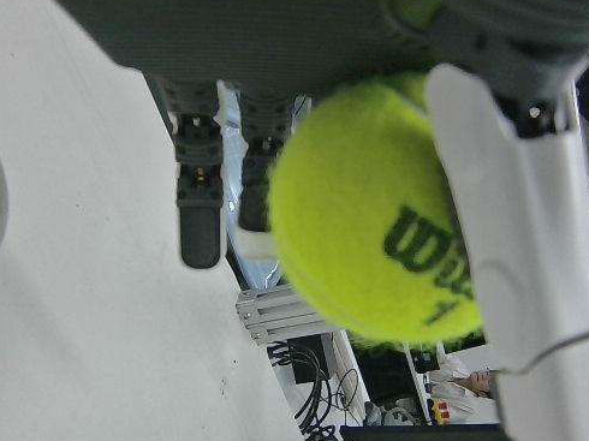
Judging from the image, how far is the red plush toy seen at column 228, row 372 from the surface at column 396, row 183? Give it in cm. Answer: Red plush toy not found
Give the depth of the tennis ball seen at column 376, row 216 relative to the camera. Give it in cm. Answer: 9.5 cm
